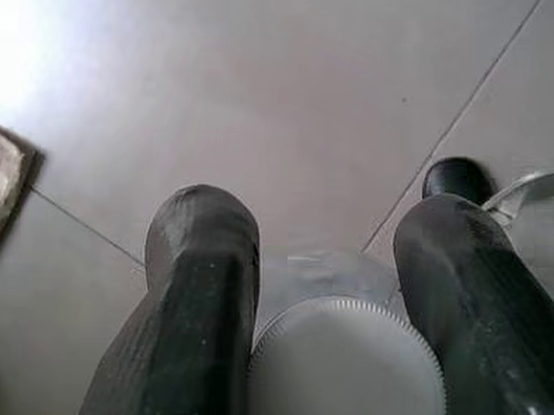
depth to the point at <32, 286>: 0.72 m
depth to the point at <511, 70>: 0.57 m
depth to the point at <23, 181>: 0.70 m
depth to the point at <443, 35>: 0.57 m
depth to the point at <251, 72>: 0.61 m
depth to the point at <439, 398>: 0.07 m
